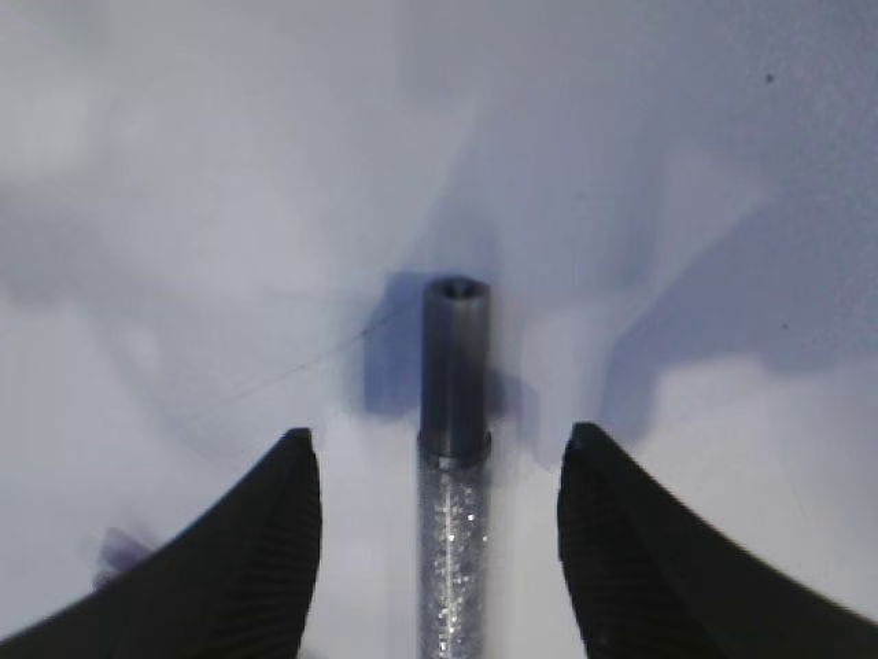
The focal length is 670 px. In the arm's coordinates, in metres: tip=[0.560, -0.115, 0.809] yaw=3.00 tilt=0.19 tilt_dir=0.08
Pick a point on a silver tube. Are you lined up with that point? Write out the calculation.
Silver tube: pixel (453, 479)
Spot straight below the gripper: (435, 445)
Offset right in the picture: about 0.004 m
Offset up in the picture: about -0.006 m
Picture right, in the arm's axes = (cos(yaw), sin(yaw)) = (cos(3.00), sin(3.00)) = (-0.990, 0.141)
Picture up, in the arm's axes = (-sin(yaw), cos(yaw)) = (-0.141, -0.990)
Move = offset right * picture right + offset up * picture up = 0.004 * (-0.990, 0.141) + (-0.006) * (-0.141, -0.990) = (-0.003, 0.007) m
Goal = tip + move = (0.560, -0.115) + (-0.003, 0.007) = (0.557, -0.108) m
Length of the move = sqrt((-0.003)^2 + 0.007^2) = 0.008 m
Lined up (within 0.02 m)? 0.008 < 0.02, so yes
